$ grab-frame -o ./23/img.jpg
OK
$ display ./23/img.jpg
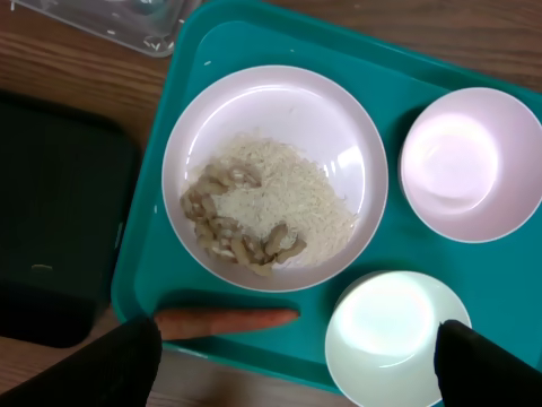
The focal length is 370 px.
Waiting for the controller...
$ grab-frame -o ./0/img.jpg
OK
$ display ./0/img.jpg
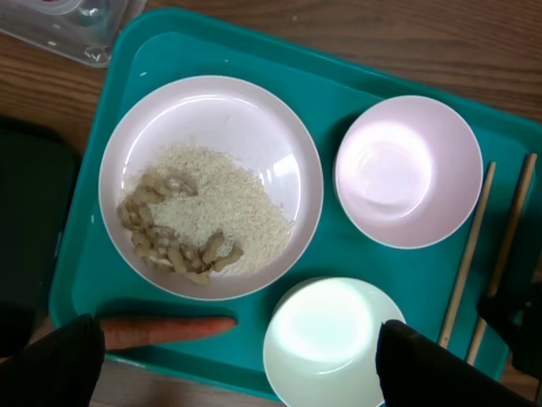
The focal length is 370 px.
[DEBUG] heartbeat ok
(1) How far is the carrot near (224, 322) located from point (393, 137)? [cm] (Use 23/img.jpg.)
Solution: ~21.5 cm
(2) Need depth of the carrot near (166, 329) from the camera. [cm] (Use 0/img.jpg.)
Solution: ~30.2 cm
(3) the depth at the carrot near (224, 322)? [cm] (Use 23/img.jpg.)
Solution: ~31.0 cm
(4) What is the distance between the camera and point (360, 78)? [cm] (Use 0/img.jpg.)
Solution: ~32.4 cm
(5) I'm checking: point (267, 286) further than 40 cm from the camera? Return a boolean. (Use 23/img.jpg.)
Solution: False
